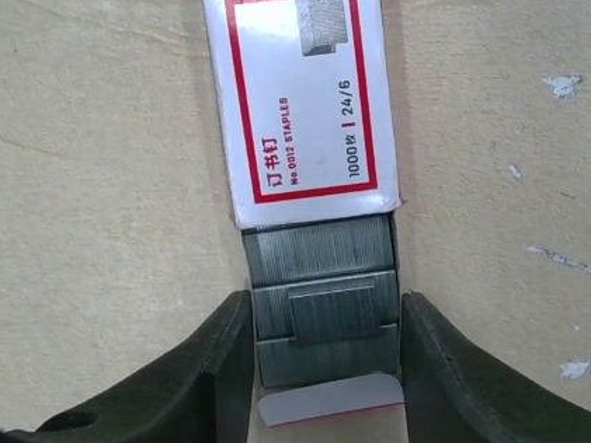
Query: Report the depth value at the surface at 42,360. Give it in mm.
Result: 161 millimetres
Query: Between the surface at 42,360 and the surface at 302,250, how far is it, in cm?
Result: 7.7 centimetres
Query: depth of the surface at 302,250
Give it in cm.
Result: 13.9 centimetres
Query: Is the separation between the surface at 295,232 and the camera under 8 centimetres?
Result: No
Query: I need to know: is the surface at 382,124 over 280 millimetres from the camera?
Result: No
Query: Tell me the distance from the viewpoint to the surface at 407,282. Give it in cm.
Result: 15.0 centimetres
